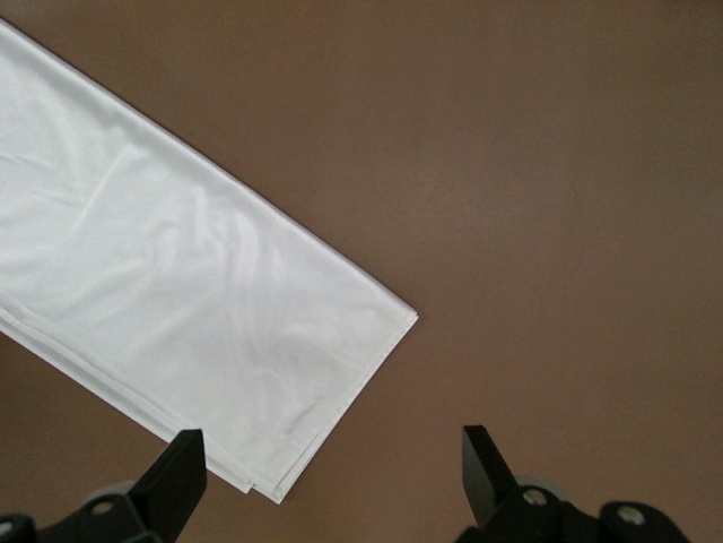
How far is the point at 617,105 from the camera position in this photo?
568 millimetres

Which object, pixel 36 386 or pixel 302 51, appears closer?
pixel 302 51

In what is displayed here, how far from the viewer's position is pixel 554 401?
0.600 meters

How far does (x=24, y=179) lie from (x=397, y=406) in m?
0.594

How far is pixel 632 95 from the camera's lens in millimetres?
567

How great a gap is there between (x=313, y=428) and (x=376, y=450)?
9.4 centimetres

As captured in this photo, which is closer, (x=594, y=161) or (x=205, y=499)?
(x=594, y=161)

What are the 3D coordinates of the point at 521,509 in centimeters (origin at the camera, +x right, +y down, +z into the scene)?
(3.6, 5.4, 10.0)

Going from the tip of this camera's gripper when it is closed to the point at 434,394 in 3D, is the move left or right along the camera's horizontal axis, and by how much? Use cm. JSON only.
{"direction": "right", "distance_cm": 10.7}

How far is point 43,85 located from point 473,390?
707 millimetres

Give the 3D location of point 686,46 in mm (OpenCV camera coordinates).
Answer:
(416, -292, 561)

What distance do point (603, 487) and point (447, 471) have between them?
8.68 inches

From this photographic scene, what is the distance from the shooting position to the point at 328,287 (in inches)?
23.17

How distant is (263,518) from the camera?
62.0 cm

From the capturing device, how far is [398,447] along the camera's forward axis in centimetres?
60.9

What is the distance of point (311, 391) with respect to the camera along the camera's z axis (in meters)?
0.602

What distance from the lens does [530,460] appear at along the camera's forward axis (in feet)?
1.992

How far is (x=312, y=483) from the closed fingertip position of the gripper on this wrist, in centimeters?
51.3

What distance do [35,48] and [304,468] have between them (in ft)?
2.195

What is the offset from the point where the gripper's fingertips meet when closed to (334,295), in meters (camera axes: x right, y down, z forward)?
(-0.029, -0.030, 0.426)

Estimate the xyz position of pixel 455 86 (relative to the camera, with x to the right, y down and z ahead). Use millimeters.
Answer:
(120, -244, 570)

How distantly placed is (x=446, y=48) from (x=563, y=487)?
0.620 meters

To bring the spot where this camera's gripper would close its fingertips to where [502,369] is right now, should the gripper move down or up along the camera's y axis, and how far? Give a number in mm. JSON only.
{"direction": "down", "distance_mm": 72}

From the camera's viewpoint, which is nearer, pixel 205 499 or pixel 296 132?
pixel 296 132

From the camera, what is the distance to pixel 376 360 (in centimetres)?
59.7
